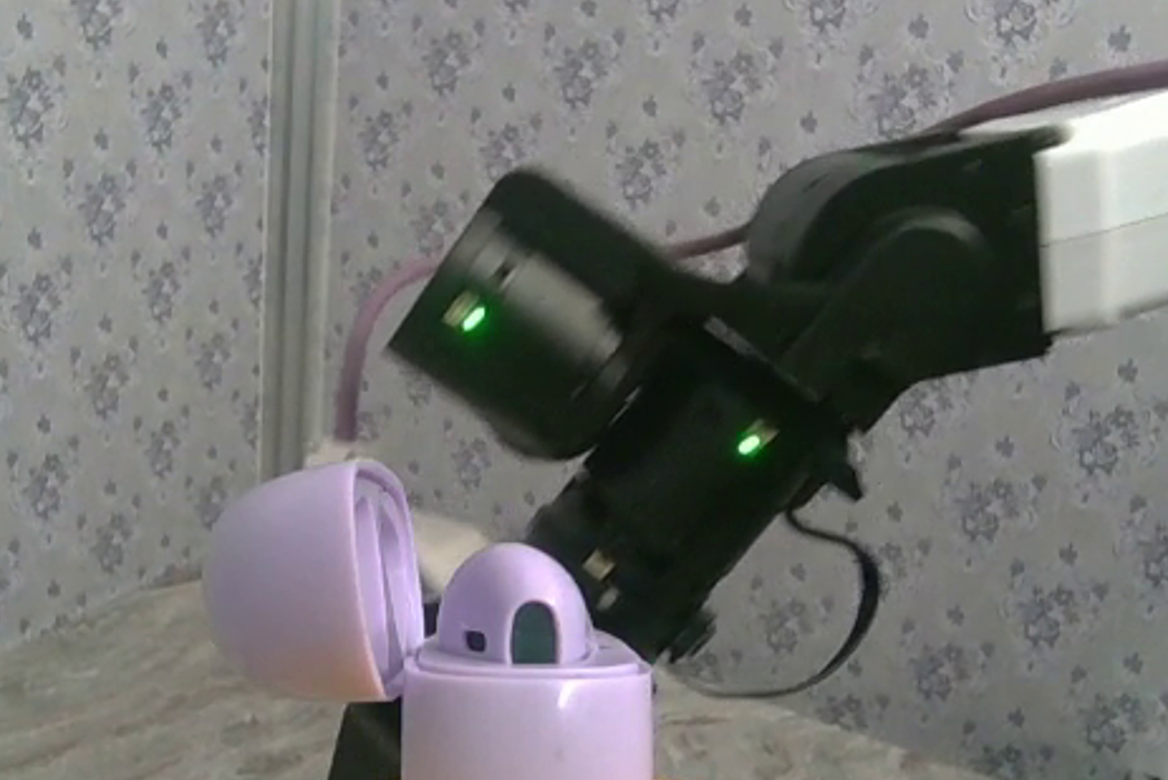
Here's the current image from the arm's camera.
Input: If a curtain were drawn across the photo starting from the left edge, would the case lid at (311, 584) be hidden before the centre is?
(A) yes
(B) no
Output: (A)
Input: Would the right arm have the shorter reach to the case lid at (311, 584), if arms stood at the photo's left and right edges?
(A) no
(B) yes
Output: (A)
